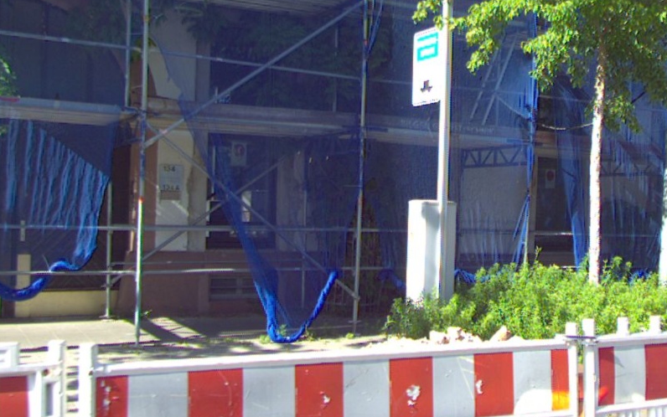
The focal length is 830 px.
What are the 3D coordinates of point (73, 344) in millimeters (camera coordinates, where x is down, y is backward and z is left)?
(1318, -8309, 2605)

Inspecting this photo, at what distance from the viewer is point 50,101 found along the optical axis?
8.15 meters

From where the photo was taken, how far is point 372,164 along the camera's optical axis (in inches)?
443

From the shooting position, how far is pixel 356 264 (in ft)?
31.8

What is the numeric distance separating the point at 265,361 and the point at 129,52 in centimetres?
334

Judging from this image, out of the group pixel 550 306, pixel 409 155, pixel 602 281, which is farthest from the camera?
pixel 409 155

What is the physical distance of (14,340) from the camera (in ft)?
27.4

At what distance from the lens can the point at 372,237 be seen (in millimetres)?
11051

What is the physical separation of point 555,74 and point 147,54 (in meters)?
6.46

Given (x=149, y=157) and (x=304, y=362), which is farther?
(x=149, y=157)

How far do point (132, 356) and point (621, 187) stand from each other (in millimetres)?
9196

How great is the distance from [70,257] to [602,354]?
514 cm

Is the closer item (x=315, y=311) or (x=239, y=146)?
(x=239, y=146)

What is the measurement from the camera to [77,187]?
816 centimetres

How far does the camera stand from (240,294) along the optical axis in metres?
10.9

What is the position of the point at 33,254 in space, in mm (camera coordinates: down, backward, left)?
(529, -9859, 3547)

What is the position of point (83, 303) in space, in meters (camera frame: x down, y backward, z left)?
(1.12, -10.11, 3.05)

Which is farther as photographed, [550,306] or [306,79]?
[306,79]

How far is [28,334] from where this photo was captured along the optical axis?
8652 mm

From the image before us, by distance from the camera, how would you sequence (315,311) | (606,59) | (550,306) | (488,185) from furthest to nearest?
1. (488,185)
2. (315,311)
3. (606,59)
4. (550,306)

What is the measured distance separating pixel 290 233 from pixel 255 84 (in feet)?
6.45

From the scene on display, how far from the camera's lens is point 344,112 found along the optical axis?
31.5ft

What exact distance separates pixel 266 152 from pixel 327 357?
2.32 metres
